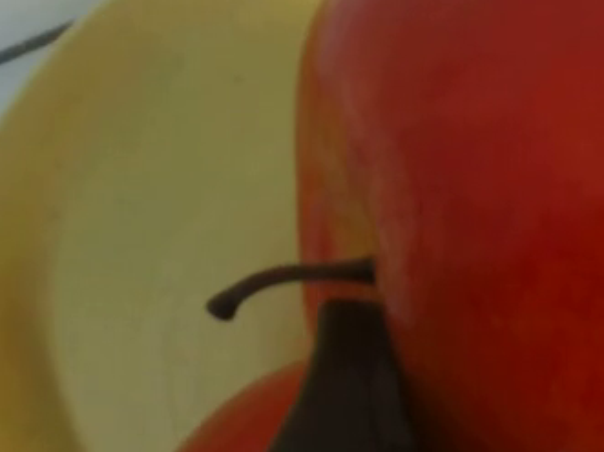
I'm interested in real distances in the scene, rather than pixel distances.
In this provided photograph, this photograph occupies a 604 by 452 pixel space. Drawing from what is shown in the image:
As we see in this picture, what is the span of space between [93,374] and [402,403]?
140 mm

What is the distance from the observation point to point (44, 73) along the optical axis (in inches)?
7.54

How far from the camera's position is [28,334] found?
0.719 feet

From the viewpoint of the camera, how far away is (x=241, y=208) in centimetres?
21.0

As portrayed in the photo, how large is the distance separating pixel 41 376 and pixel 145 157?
5.0cm

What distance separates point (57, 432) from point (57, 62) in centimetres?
7.8

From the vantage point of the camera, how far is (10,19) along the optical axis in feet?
0.699

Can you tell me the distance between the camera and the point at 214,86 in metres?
0.205

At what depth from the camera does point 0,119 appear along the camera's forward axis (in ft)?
0.635

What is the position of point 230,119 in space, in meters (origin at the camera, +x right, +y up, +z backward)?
(-0.013, 0.020, -0.206)

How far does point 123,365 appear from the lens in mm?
222

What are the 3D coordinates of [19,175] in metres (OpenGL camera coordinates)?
(-0.052, 0.009, -0.203)

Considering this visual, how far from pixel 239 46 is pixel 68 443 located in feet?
0.290

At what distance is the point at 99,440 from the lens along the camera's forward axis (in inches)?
8.91

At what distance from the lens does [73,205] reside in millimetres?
214

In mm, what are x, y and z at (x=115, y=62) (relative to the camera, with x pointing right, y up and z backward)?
(-34, 29, -197)
